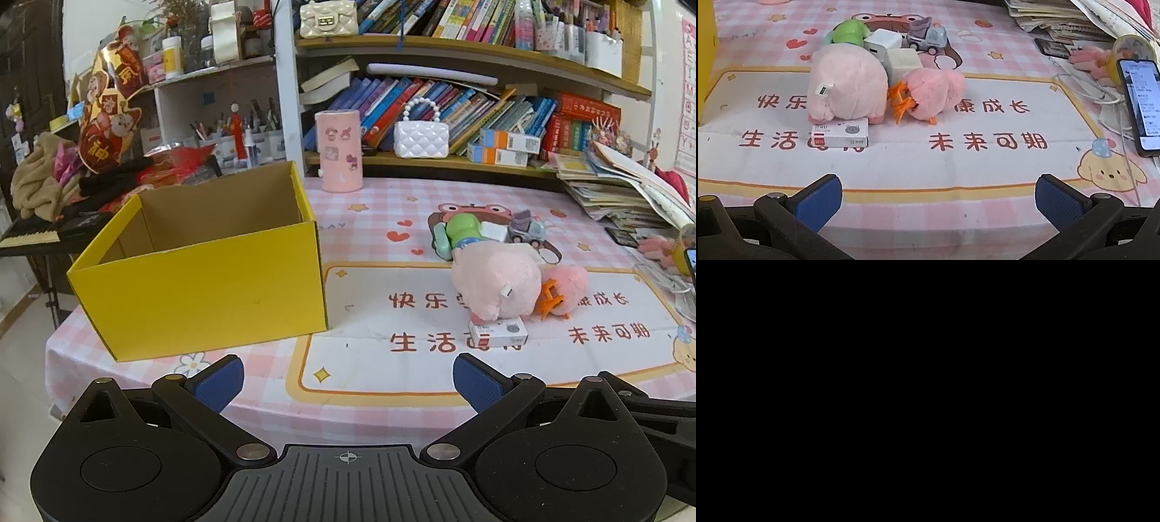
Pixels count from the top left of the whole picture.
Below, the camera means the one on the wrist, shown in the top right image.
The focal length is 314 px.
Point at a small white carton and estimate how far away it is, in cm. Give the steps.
Location: (843, 133)
Edges: (837, 121), (838, 148)
Apparent size = sqrt((838 - 837)^2 + (148 - 121)^2) = 27 px
Physical size: about 2.6 cm
Depth = focal length * physical size / apparent size = 314 * 2.6 / 27 = 30.2 cm
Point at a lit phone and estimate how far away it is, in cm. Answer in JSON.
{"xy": [1147, 103], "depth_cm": 37.1}
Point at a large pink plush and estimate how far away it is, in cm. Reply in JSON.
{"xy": [847, 84], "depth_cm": 26.5}
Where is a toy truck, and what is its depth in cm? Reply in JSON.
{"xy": [929, 38], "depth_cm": 45.7}
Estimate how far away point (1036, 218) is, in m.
0.255
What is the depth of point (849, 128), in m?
0.291
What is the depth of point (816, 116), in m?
0.272
